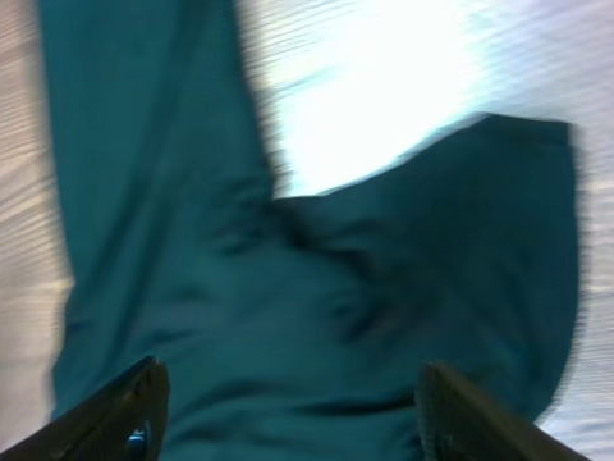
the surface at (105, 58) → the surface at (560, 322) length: 38.9 centimetres
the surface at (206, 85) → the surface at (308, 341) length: 21.2 centimetres
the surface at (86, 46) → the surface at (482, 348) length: 38.3 centimetres
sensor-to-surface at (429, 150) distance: 28.1 centimetres
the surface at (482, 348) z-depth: 29.7 centimetres
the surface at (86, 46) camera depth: 32.6 centimetres
